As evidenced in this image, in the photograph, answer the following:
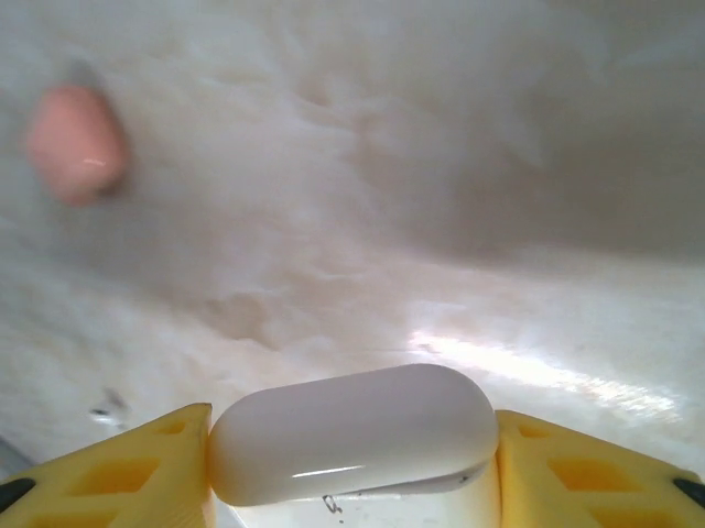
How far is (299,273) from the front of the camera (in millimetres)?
174

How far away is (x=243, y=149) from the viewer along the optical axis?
0.166 m

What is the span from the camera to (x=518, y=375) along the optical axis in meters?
0.140

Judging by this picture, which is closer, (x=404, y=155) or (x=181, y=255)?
(x=404, y=155)

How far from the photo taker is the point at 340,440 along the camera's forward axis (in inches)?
3.05

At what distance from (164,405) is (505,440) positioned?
0.251m

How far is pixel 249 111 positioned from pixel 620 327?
0.460 ft

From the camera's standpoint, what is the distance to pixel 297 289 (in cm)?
17.8

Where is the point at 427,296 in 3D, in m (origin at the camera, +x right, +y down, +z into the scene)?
(0.026, 0.009, 0.148)

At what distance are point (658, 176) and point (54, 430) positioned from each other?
0.505 meters

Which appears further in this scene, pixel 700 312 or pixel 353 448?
pixel 700 312

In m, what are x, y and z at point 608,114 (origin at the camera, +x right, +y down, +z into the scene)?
(0.062, -0.037, 0.104)

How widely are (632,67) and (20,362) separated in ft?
1.604

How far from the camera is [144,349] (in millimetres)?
262

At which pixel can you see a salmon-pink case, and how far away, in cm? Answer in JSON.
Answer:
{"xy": [75, 142], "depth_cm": 19.0}

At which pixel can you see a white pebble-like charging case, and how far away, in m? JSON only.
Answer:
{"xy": [353, 446], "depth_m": 0.077}

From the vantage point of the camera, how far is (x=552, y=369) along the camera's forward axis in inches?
5.26

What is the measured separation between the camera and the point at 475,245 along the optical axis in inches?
5.22

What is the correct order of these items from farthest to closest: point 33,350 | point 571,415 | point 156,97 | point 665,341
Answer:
point 33,350
point 156,97
point 571,415
point 665,341
